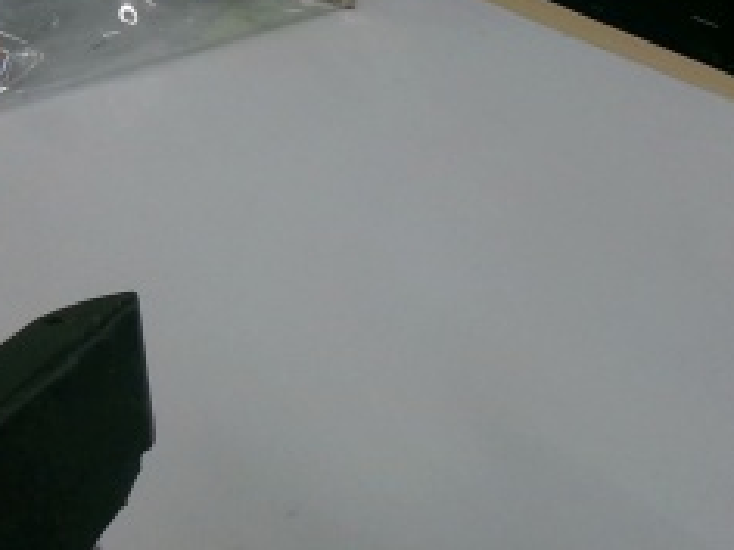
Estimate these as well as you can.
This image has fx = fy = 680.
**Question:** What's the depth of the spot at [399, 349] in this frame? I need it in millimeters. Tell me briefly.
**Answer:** 232 millimeters.

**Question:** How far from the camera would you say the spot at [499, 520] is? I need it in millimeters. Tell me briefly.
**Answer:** Around 188 millimeters.

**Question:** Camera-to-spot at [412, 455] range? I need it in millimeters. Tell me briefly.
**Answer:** Estimated at 202 millimeters.

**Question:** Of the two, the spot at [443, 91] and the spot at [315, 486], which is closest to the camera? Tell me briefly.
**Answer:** The spot at [315, 486].

